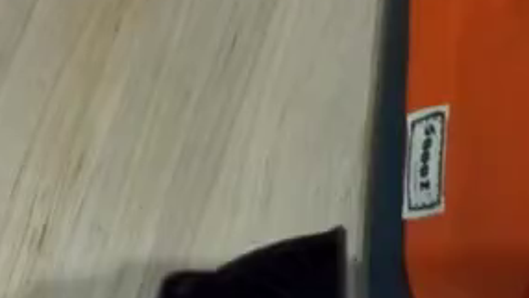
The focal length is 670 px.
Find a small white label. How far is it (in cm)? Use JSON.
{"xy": [430, 119], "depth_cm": 22.4}
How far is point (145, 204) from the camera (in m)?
0.257
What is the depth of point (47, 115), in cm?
26.1
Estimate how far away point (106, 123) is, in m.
0.263
